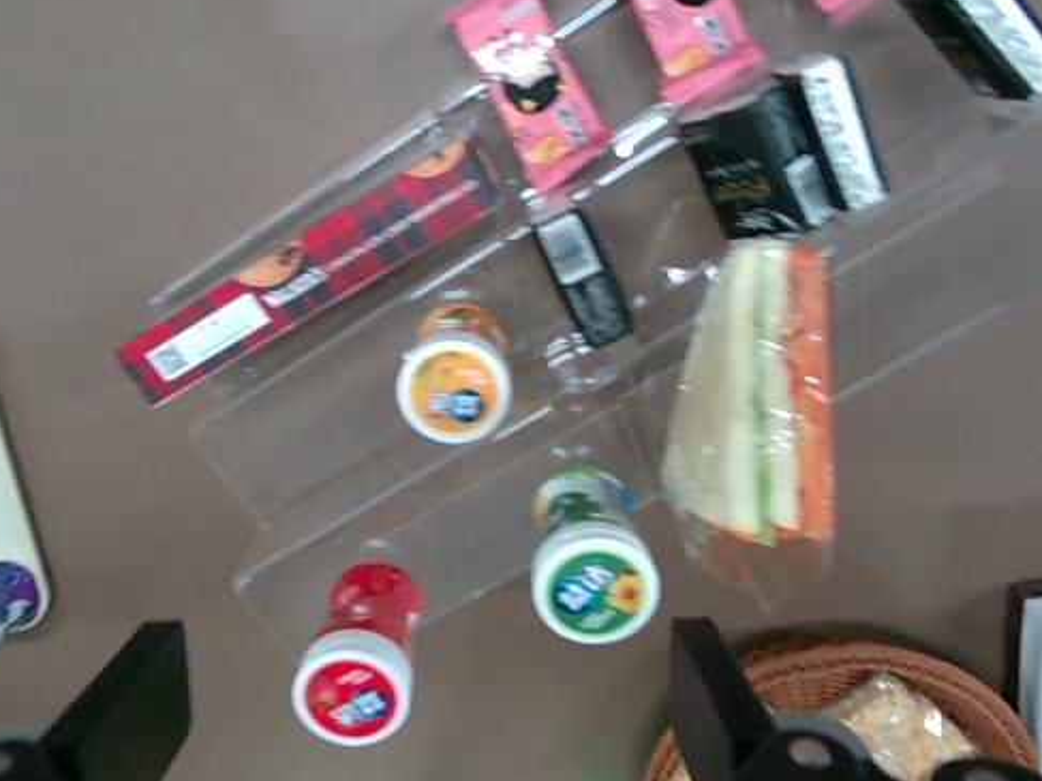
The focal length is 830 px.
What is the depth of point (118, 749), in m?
0.115
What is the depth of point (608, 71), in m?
0.524
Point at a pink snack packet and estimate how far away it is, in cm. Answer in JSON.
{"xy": [557, 129], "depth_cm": 47.4}
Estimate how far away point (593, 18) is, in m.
0.516
